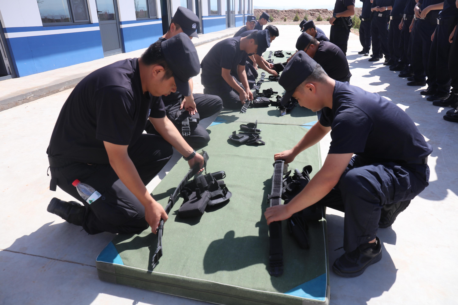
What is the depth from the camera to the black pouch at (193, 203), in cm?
216.6
